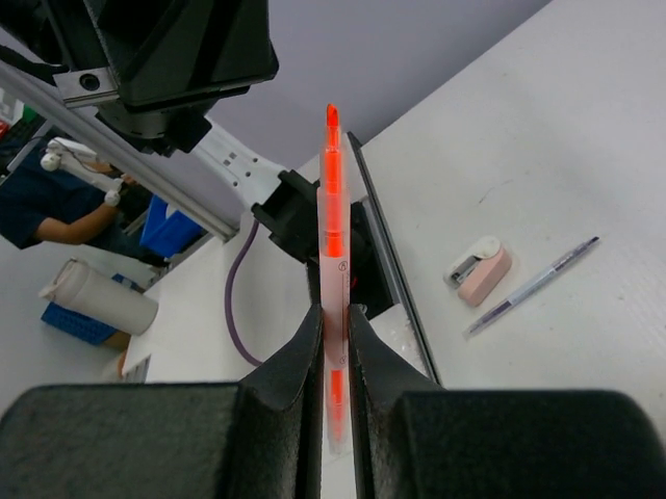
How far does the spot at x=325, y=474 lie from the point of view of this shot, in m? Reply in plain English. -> Its depth is about 0.391 m.
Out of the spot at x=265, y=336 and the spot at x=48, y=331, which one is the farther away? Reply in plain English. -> The spot at x=48, y=331 is more distant.
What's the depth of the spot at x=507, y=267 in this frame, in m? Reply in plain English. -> Depth: 0.390 m.
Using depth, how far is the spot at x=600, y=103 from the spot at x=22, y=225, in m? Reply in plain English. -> approx 1.645 m
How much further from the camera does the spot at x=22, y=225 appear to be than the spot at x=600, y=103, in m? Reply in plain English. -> Looks like 0.938 m.
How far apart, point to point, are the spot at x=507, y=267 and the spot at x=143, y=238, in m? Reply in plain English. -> About 0.937 m.
